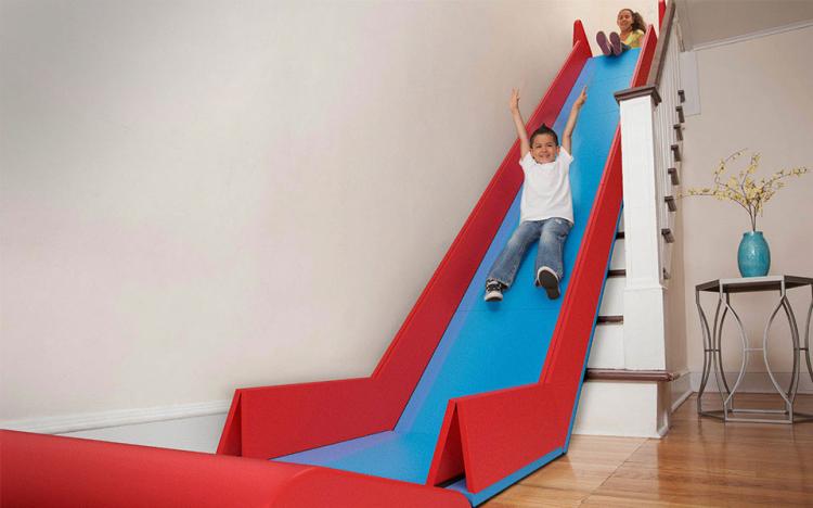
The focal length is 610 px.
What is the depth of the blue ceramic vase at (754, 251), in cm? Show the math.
Edges: (754, 230), (754, 277)
Physical size ≈ 21.2 cm
Size in pixels = 277 - 230 = 47 px
Depth = focal length × physical size / size in pixels = 610 × 21.2 / 47 = 275.1 cm
